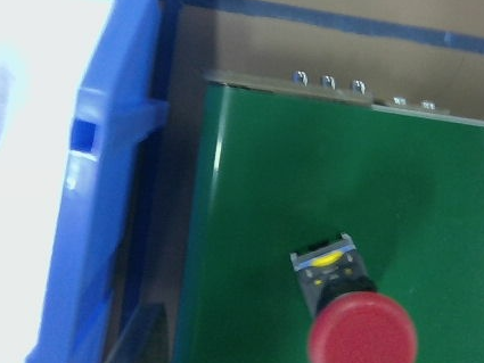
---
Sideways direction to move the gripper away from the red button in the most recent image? left
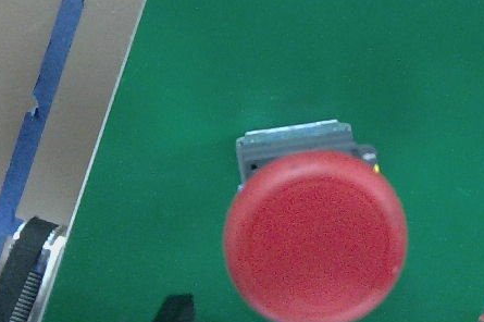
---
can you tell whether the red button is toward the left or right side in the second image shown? right
